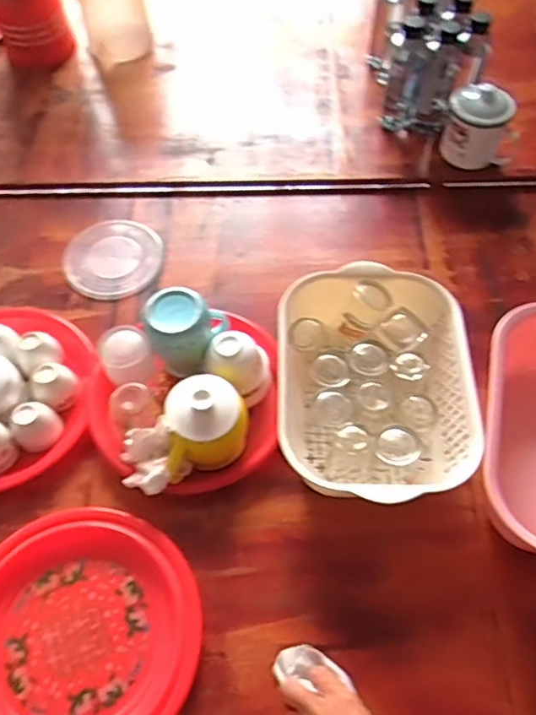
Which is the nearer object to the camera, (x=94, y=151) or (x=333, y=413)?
(x=333, y=413)

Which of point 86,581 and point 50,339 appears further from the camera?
point 50,339

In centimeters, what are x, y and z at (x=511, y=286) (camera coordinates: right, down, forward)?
(35.9, -10.5, 87.0)

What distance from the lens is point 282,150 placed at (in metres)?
0.98

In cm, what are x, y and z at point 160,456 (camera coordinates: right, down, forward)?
(-12.4, 11.4, 68.9)

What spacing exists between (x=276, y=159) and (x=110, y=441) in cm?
52.6

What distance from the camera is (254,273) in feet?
2.84

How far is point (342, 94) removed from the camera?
3.511 ft

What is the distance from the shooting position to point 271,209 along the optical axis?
37.08 inches

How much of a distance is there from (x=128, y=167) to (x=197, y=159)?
120 millimetres

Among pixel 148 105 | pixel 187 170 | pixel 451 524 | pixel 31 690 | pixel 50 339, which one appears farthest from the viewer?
pixel 148 105

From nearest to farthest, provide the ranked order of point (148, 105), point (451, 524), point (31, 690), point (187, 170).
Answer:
point (31, 690) < point (451, 524) < point (187, 170) < point (148, 105)

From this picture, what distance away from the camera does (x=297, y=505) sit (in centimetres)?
70.0

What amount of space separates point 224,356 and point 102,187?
0.45m

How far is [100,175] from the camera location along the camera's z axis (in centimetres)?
99.9

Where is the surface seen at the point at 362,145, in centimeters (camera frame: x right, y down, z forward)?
(15.9, -35.6, 99.1)

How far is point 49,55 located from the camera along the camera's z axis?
3.523 ft

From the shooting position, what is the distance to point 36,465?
2.395ft

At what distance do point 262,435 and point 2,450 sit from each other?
0.31m

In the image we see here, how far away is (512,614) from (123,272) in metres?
0.68

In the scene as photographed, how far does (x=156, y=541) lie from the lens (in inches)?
26.31

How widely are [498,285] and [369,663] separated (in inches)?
21.38

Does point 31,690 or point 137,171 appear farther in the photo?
point 137,171
